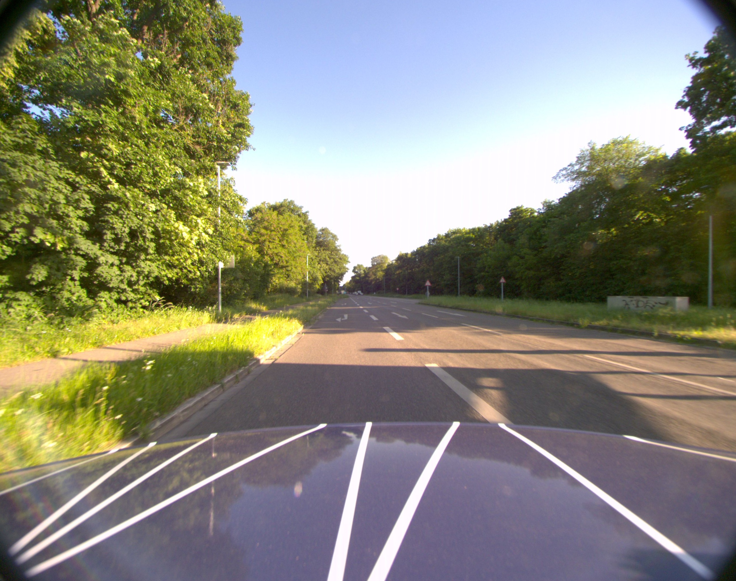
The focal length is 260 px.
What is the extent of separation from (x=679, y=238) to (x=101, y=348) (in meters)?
35.0

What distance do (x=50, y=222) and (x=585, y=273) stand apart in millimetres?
39576

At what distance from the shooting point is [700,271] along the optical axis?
1906cm

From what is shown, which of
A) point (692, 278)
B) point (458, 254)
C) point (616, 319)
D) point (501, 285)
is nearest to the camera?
point (616, 319)

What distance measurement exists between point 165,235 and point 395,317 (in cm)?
1171

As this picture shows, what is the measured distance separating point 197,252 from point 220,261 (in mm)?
1241

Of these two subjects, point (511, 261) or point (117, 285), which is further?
point (511, 261)

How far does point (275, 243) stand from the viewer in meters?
39.7

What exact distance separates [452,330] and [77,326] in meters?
11.8

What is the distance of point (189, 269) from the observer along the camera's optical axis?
11.3m

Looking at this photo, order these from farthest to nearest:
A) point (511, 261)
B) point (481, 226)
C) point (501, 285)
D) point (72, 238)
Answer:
1. point (481, 226)
2. point (501, 285)
3. point (511, 261)
4. point (72, 238)

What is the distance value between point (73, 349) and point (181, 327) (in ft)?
11.6

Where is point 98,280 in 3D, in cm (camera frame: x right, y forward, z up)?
(-905, 862, 41)

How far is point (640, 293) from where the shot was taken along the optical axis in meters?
22.2

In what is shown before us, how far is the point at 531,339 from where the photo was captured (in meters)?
8.34

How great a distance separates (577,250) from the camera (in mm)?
25735

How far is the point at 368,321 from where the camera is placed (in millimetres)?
14551

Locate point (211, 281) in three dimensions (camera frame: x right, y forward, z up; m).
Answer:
(-8.79, 14.44, 0.68)

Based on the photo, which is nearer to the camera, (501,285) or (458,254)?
(501,285)

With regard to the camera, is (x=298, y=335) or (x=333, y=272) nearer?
(x=298, y=335)

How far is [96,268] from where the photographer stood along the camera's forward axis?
831cm

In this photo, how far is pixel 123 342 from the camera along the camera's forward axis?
7.56m

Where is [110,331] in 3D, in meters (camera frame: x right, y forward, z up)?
(-8.15, 8.12, -1.20)
